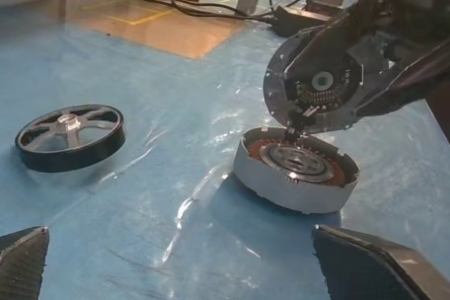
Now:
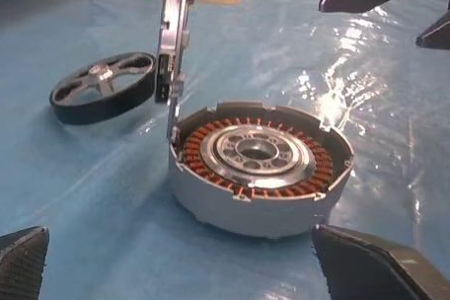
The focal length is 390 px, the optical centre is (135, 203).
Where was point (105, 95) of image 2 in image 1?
[71, 146]
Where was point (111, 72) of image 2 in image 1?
[79, 123]
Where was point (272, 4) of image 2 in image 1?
[231, 64]
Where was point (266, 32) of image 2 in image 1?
[224, 92]
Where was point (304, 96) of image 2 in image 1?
hidden
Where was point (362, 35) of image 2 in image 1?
hidden
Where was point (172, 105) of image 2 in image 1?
moved
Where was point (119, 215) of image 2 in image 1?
[77, 271]
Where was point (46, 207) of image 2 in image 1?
hidden
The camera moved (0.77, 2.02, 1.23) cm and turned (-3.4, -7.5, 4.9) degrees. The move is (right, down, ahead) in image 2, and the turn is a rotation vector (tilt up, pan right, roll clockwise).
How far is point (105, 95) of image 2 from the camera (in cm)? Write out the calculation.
In image 1: (71, 146)
Lens distortion: small
Without the rotation = (71, 146) rotated by (3.4, 7.5, -4.9) degrees = (117, 127)
Shift in y = 127 − 95 = 32 px
Pixels from centre = 127 − 203 = -76 px
Depth = (focal length × move down − pixels from centre × move ahead) / shift = (390 × 2.02 − (-76) × 1.23) / 32 = (787.8 − (-93.48)) / 32 = 881.28 / 32 = 27.5 cm
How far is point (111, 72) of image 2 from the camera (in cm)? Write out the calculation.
In image 1: (79, 123)
Lens distortion: small
Without the rotation = (79, 123) rotated by (3.4, 7.5, -4.9) degrees = (122, 103)
Shift in y = 103 − 72 = 31 px
Pixels from centre = 103 − 203 = -100 px
Depth = (focal length × move down − pixels from centre × move ahead) / shift = (390 × 2.02 − (-100) × 1.23) / 31 = (787.8 − (-123)) / 31 = 910.8 / 31 = 29.4 cm
